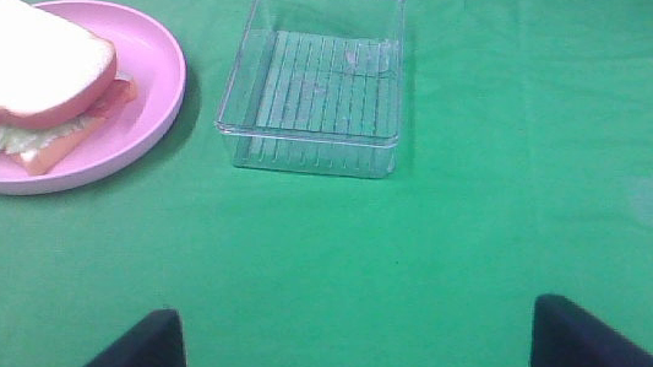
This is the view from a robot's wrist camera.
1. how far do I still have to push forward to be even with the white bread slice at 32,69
That'd be 14.4 in.
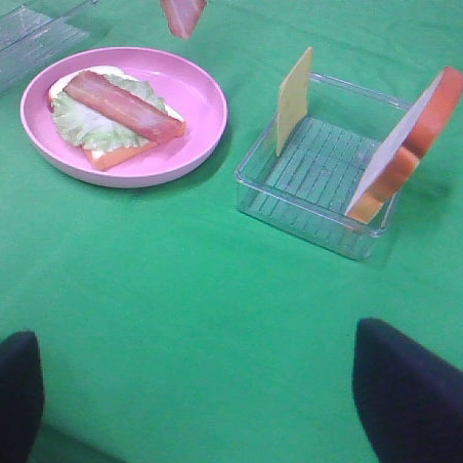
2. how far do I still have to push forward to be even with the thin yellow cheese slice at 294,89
That'd be 16.7 in.
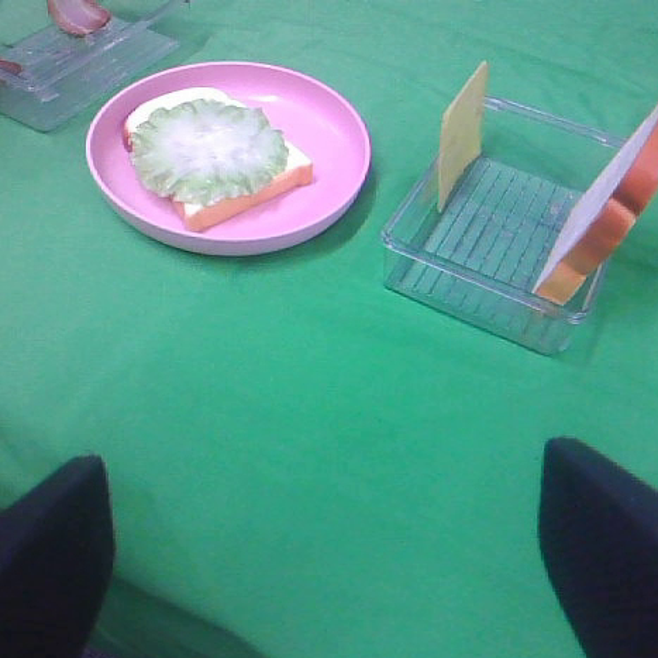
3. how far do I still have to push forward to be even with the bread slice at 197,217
That'd be 14.7 in.
